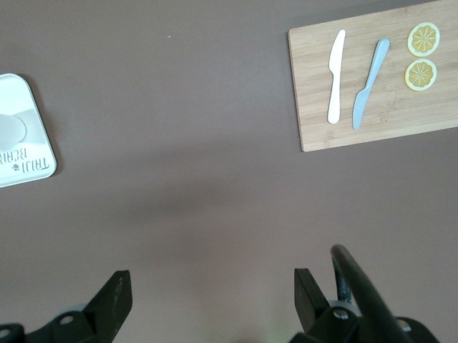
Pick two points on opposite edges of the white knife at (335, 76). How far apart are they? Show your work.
Actual span ~ 16.6 cm
Endpoints: (332, 123), (338, 34)
Span in pixels = sqrt((338 - 332)**2 + (123 - 34)**2) = 89 px
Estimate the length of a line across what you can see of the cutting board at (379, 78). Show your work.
Actual span ~ 24.0 cm
Endpoints: (369, 14), (390, 137)
Span in pixels = sqrt((390 - 369)**2 + (137 - 14)**2) = 125 px
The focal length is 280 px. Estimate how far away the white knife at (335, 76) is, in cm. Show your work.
Depth = focal length * actual span / span in pixels = 280 * 16.6 / 89 = 52.2 cm
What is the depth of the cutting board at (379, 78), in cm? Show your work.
Depth = focal length * actual span / span in pixels = 280 * 24.0 / 125 = 53.8 cm
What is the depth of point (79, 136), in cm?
58.5
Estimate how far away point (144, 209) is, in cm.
61.6
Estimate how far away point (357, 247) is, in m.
0.622
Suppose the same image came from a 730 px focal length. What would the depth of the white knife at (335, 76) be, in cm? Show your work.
Depth = focal length * actual span / span in pixels = 730 * 16.6 / 89 = 136.2 cm
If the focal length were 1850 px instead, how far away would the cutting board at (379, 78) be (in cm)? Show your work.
Depth = focal length * actual span / span in pixels = 1850 * 24.0 / 125 = 355.2 cm
